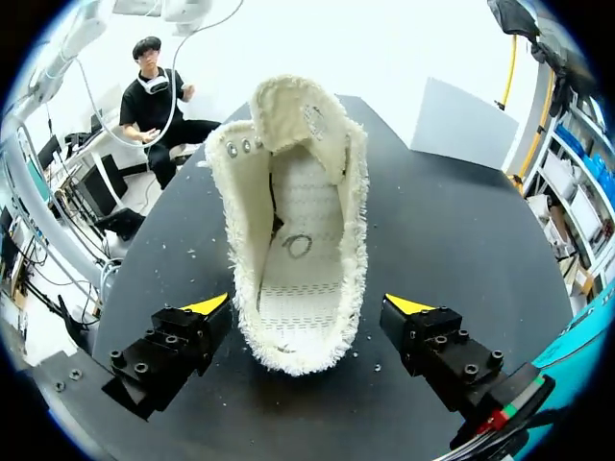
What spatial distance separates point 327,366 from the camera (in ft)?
0.246

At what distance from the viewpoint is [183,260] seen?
160 mm

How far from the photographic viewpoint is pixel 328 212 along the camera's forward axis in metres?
0.190

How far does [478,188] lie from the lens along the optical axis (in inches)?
9.68

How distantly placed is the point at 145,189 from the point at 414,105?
2087 mm

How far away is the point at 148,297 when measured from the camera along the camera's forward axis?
0.133 m

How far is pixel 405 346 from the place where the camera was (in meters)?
0.072

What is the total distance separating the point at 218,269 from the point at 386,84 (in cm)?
47.7

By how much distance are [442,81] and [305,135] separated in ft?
0.857

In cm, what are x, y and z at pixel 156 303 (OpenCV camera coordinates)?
(-13.2, 6.6, 13.0)

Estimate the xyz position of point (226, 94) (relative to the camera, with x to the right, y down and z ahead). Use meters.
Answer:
(-0.646, -1.044, 1.241)

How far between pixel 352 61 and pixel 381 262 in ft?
5.001

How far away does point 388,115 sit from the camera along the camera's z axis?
37.3 cm

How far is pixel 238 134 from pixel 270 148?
1.30 inches

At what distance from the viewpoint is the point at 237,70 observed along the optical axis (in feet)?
3.602

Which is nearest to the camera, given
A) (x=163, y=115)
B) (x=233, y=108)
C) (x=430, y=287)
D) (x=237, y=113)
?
(x=430, y=287)

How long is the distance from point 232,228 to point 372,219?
0.139 metres

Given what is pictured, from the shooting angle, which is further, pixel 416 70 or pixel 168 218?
pixel 416 70

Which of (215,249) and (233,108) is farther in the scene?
(233,108)

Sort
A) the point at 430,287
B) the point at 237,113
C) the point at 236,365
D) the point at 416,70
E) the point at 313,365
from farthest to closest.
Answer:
the point at 237,113
the point at 416,70
the point at 430,287
the point at 236,365
the point at 313,365

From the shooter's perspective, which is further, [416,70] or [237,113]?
[237,113]

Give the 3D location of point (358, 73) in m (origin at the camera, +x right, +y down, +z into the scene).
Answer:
(0.361, -1.118, 1.122)

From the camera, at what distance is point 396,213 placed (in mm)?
203
